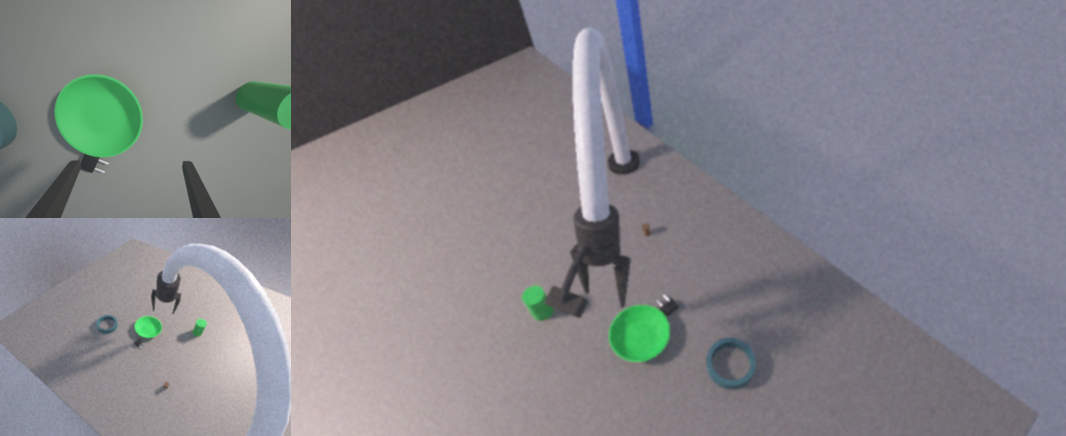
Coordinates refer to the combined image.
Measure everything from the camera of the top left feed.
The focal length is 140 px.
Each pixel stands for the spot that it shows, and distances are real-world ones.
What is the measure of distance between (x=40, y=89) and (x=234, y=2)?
0.296 metres

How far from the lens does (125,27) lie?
0.192 m

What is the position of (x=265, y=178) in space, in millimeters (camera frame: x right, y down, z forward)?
(217, 126, 259)

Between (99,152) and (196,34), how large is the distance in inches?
8.71

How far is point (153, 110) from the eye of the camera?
224 mm

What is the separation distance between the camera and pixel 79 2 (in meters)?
0.184

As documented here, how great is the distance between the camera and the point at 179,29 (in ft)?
0.630

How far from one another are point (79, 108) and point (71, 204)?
20.1cm

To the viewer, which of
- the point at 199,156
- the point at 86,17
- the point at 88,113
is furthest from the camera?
the point at 199,156

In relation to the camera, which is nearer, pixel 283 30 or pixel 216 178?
pixel 283 30

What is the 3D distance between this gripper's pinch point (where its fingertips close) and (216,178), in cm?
22.8

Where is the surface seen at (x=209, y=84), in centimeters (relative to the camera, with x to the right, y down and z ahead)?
(9.6, -3.7, 21.2)

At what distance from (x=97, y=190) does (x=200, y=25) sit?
0.323 metres

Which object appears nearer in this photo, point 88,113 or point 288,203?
point 88,113

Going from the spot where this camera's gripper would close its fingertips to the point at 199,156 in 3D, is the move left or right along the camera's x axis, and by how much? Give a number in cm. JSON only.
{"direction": "right", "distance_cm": 10.4}

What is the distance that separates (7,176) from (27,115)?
0.136 metres

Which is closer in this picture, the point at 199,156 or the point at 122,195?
the point at 199,156

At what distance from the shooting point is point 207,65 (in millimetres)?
205

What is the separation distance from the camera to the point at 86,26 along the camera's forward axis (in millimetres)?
192

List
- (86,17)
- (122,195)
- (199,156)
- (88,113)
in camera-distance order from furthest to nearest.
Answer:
1. (122,195)
2. (199,156)
3. (88,113)
4. (86,17)

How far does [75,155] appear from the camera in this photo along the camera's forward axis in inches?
9.76

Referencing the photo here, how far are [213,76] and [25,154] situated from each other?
33.5 cm

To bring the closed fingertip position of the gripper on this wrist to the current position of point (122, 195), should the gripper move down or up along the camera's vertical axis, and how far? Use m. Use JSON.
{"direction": "down", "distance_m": 0.125}

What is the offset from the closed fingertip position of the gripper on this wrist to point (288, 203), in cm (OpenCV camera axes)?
(28.6, 14.4, 17.4)

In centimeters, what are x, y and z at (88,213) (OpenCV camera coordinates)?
(-11.4, 21.0, 28.6)

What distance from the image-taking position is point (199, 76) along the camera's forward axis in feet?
0.687

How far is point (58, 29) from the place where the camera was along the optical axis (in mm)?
193
